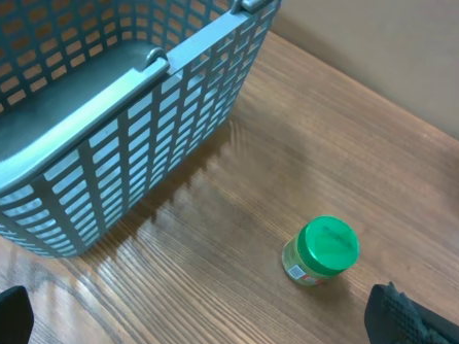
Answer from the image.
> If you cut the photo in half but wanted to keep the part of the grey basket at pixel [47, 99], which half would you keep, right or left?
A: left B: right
A
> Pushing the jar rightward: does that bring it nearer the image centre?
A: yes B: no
B
